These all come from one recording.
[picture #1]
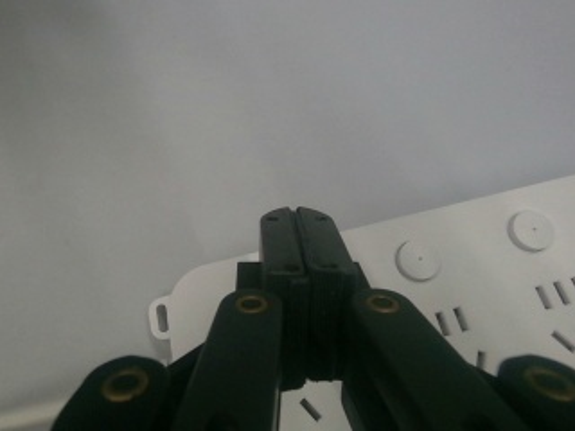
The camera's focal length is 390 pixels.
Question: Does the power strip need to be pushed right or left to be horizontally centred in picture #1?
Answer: left

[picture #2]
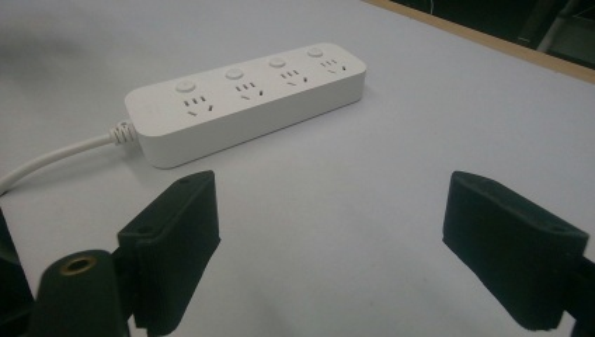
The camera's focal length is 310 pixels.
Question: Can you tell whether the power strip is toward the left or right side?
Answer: left

